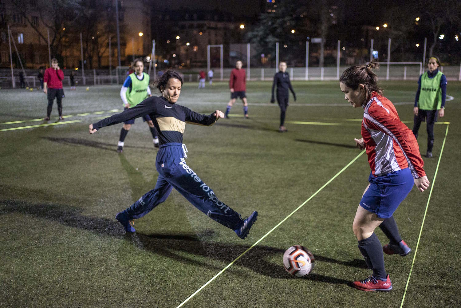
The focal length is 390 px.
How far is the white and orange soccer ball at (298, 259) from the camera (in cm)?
366.6
